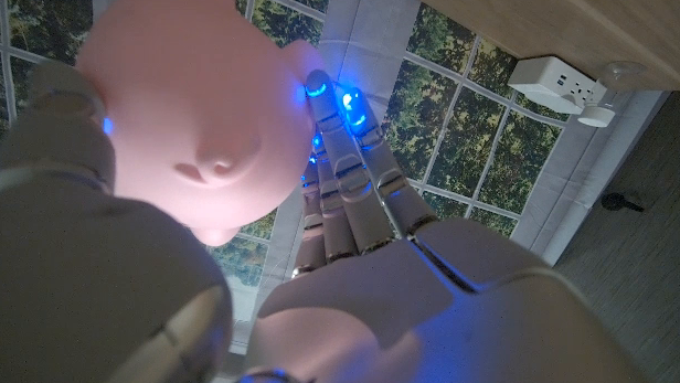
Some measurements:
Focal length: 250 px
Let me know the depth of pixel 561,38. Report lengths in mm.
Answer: Its depth is about 370 mm.
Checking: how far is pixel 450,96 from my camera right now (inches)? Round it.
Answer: I'd say 19 in.
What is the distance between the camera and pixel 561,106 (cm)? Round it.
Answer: Its depth is about 47 cm.
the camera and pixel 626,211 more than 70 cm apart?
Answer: yes
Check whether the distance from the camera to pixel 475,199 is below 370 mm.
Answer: no
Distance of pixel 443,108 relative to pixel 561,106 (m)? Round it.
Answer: About 0.21 m.
